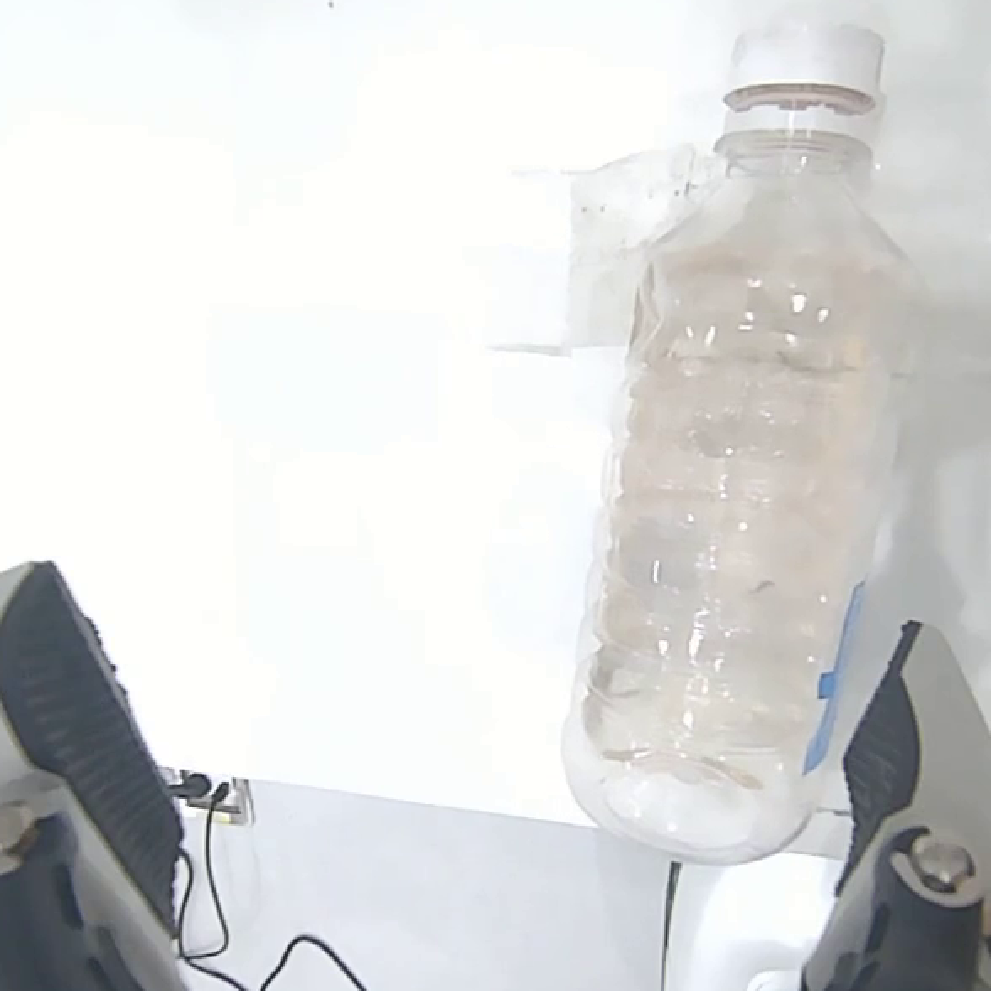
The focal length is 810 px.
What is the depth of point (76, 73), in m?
0.227
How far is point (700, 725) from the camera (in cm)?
18.7
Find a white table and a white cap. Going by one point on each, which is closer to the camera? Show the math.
White table: at (198, 198), depth ≈ 23.1 cm
White cap: at (808, 61), depth ≈ 14.6 cm
Compare the depths: 14.6 < 23.1
Closer to the camera: white cap
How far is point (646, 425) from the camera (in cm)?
17.4
